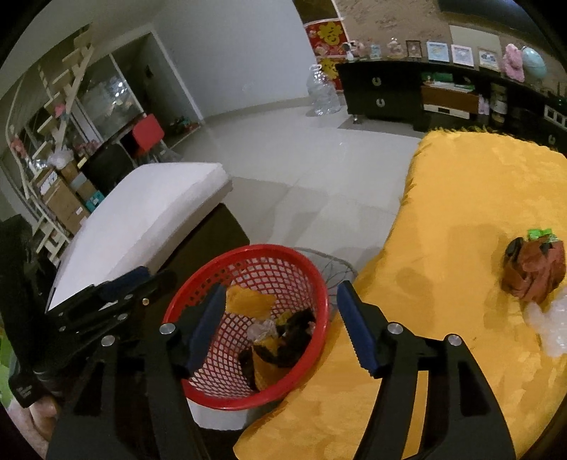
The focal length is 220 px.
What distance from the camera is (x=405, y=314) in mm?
168

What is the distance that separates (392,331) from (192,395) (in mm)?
193

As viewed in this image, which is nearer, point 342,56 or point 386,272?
point 386,272

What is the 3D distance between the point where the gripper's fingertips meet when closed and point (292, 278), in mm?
156

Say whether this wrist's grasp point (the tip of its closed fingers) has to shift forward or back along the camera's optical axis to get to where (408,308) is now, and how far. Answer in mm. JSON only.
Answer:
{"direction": "forward", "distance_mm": 40}

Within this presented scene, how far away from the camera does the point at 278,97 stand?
2041mm

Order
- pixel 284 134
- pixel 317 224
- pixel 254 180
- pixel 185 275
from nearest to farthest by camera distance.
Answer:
pixel 185 275, pixel 317 224, pixel 254 180, pixel 284 134

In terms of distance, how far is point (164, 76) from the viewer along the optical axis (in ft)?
8.775

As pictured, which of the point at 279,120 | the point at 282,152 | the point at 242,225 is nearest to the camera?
the point at 242,225

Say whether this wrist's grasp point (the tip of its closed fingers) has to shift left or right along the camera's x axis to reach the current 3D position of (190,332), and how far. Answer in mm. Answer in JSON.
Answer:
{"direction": "left", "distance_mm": 37}

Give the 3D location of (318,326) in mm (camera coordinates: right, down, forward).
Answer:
(31, 80, 175)

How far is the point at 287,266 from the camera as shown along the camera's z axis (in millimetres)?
273

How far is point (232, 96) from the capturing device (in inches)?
94.09

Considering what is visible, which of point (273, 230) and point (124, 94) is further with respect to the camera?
point (124, 94)

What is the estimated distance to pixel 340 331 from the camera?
183 mm

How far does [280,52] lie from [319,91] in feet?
2.188

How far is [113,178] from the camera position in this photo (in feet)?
5.628

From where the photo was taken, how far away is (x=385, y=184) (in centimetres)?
83.5

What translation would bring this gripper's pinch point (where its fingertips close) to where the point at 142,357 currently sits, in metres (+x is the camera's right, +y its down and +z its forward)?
(-0.050, 0.007, -0.073)

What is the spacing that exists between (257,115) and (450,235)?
7.881 feet

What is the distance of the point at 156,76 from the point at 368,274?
15.089 ft

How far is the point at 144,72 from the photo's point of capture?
9.264ft

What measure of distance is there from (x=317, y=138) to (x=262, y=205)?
0.643m

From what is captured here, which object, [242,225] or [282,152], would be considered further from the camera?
[282,152]

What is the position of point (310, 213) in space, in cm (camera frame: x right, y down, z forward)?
(11.8, -8.0, 88.2)

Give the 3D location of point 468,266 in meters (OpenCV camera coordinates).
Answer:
(0.195, 0.035, 0.165)

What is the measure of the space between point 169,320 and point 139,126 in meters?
2.273
